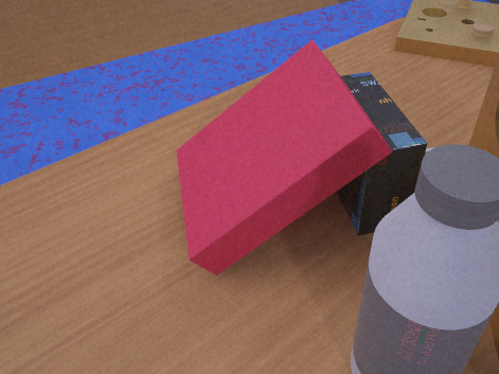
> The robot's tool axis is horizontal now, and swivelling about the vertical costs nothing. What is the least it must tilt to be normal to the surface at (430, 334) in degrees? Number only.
0
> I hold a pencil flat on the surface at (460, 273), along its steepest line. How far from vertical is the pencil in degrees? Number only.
26
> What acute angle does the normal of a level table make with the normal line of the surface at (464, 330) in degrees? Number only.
89
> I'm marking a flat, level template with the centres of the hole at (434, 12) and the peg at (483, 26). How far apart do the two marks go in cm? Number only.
7.0
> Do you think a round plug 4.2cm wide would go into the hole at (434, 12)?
No.
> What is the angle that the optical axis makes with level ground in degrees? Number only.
43
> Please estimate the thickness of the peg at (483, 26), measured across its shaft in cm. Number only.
2.3
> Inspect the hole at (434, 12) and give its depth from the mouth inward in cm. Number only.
0.7
